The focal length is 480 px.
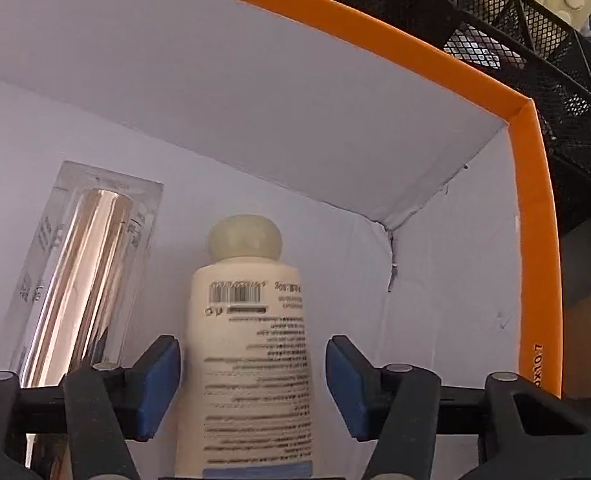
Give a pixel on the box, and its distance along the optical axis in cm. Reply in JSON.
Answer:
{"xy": [536, 216], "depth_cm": 13.6}

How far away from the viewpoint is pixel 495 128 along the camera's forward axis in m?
0.168

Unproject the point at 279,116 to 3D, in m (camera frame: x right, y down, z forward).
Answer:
(-0.006, -0.049, 0.190)

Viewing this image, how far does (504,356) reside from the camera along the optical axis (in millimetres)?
127

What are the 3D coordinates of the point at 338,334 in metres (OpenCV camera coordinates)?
(0.019, 0.041, 0.207)

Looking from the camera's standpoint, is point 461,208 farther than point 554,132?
No

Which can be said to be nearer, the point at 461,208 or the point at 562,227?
the point at 461,208

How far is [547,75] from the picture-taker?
193 mm

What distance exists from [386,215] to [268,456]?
127 millimetres

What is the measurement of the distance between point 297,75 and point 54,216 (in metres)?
0.100

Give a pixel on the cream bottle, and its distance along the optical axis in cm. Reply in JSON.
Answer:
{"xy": [248, 338], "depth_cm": 15.8}

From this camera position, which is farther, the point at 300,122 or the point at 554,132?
the point at 554,132

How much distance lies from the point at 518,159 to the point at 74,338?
0.517ft

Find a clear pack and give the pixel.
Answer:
(86, 280)

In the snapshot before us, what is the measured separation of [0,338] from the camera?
0.513 feet

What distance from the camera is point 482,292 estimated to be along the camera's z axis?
15.1cm

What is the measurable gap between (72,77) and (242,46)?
0.087m

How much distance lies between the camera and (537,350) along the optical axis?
4.54 inches

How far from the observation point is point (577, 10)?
0.235m

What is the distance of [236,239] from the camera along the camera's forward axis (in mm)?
173
